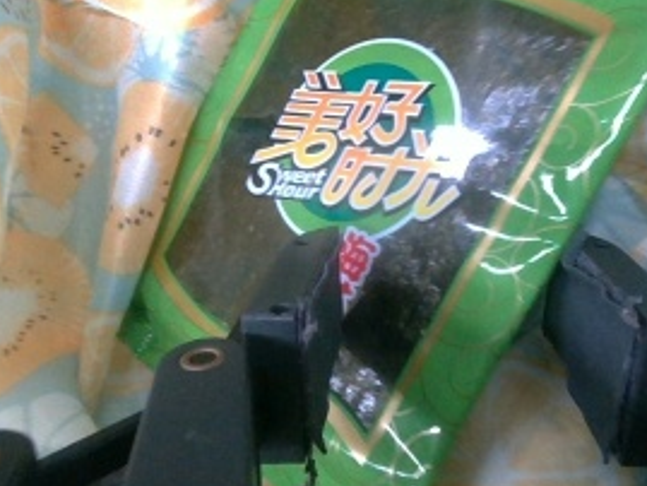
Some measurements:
Tell me the distance from the viewpoint to pixel <503, 232>. -> Seen from the camera, pixel <503, 232> lies at a depth of 91 mm.
Is it more than 50 mm from the camera to pixel <551, 123>? -> yes
In this picture, how far from the camera is pixel <30, 364>? -> The depth of pixel <30, 364> is 145 mm.
Measure the straight-line distance from pixel <30, 364> to pixel <503, 232>. -> Measured in 3D, the distance from pixel <30, 364> to pixel <503, 232> is 125 mm.
Does the gap between the lens and pixel <532, 83> exceed 60 mm? -> yes
How do pixel <527, 18> and pixel <292, 145> compare, which is closer to the camera? -> Of pixel <527, 18> and pixel <292, 145>, the shallower in depth is pixel <527, 18>.
At what distance from the camera does pixel <309, 333> appear? -> From where the picture was taken, pixel <309, 333> is about 75 mm away.
Give the 3D distance separating pixel <309, 333> and pixel <527, 18>. -> The distance of pixel <309, 333> from pixel <527, 18> is about 74 mm.
